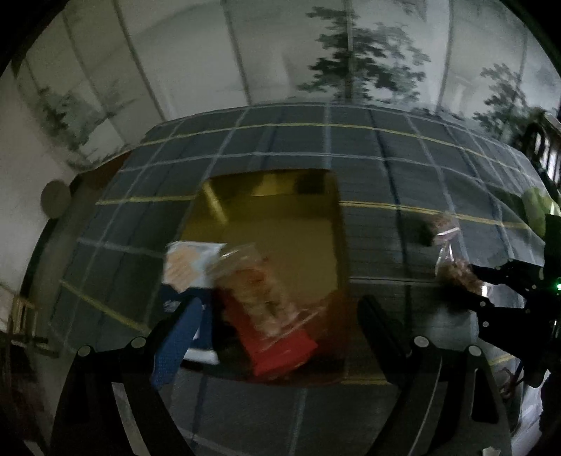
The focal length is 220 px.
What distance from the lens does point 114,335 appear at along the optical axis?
22.4 cm

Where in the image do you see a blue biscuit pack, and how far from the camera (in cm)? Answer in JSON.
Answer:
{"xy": [189, 263], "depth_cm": 20.3}

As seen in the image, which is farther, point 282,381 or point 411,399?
point 282,381

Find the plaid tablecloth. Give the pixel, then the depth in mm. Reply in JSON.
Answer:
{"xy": [385, 161], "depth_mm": 324}

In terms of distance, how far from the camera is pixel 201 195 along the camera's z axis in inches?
10.69

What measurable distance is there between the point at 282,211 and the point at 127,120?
141.5 centimetres

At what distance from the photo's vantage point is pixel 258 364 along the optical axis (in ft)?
0.517

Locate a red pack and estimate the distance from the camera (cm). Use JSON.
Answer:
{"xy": [280, 347], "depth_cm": 16.3}

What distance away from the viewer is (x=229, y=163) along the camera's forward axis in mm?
373

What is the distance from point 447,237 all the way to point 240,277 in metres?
0.256

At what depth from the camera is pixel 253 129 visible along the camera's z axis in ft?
1.412

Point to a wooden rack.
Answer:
(21, 315)

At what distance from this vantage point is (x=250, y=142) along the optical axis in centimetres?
40.2

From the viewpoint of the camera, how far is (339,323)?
18.1 centimetres

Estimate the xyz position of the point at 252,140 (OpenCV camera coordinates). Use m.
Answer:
(-0.056, -0.199, 0.406)

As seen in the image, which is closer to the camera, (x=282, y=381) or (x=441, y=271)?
(x=282, y=381)

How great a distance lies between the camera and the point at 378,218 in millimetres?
267

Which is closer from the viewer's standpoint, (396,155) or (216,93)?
(396,155)

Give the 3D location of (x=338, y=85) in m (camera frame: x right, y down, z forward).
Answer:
(0.263, -0.683, 0.759)

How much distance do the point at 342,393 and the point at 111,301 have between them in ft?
1.125

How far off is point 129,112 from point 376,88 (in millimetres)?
1383
